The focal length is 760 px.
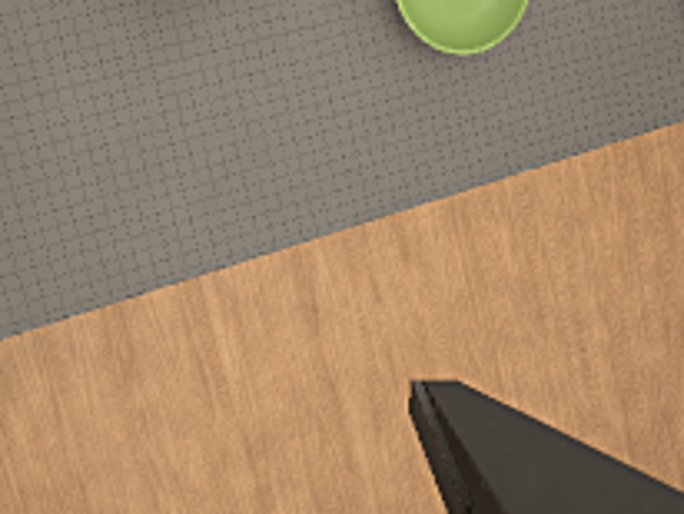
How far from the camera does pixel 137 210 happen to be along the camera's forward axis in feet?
1.641

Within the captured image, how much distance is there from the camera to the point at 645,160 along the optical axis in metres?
1.526

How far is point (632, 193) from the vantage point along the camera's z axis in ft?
5.017

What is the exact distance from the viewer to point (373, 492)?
4.716 feet

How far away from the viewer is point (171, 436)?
1.258 metres

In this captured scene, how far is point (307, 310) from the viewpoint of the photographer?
1308 mm

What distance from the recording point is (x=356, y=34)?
0.536 m

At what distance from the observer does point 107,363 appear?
118.7cm

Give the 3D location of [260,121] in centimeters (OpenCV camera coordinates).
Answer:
(-5.6, -9.4, 52.1)

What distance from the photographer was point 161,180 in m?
0.502
